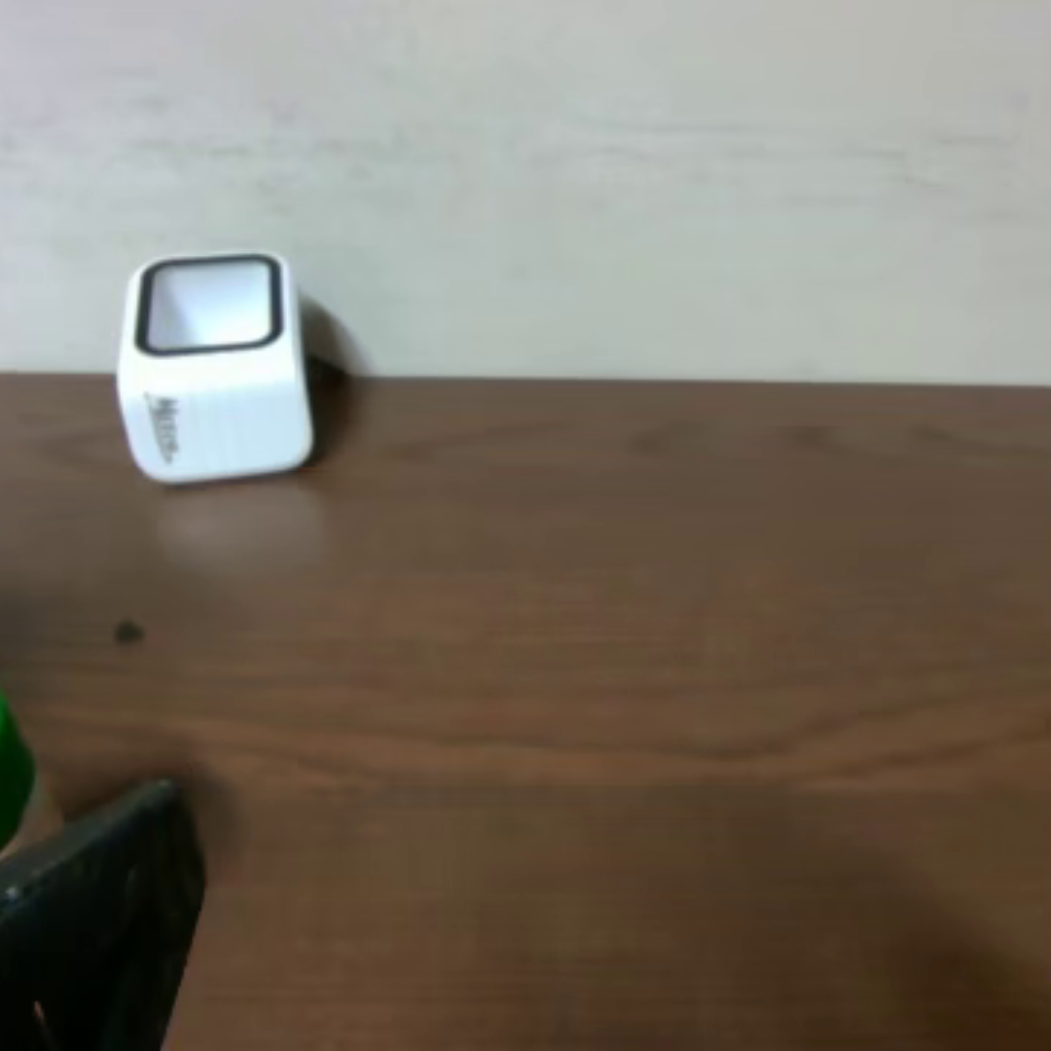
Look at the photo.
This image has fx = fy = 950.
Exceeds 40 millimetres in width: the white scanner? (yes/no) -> Yes
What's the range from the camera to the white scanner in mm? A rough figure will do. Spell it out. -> Four hundred sixty-seven millimetres
